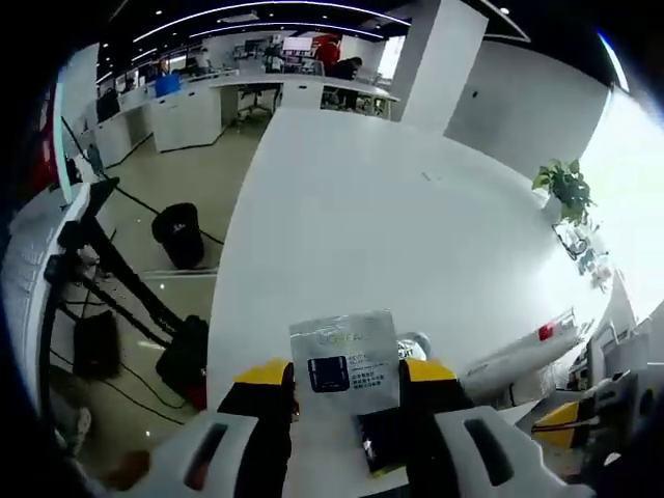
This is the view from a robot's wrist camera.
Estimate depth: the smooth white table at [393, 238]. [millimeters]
357
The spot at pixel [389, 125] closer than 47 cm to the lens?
No.
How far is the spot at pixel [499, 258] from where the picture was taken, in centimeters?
39.5
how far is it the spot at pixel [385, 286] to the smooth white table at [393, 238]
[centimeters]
10.1
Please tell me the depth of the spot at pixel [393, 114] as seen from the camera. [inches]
91.2
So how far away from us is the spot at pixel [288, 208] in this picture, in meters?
0.354
